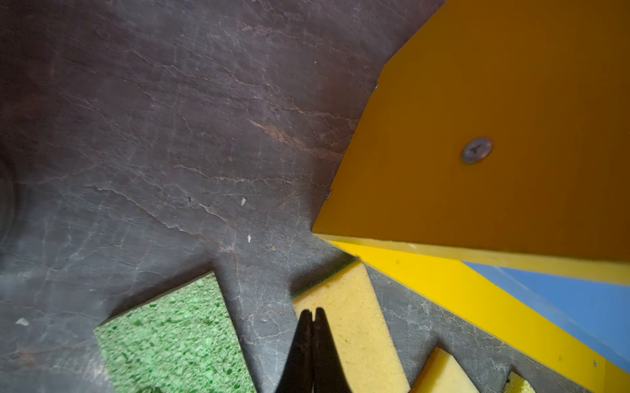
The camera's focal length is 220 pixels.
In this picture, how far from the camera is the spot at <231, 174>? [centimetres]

18.5 centimetres.

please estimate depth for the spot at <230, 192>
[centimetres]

18.3 centimetres.

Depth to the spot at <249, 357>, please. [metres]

0.177 metres.

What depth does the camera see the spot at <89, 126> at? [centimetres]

15.5 centimetres.

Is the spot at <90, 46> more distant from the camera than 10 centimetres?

Yes.

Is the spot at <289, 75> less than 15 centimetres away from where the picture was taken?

No.

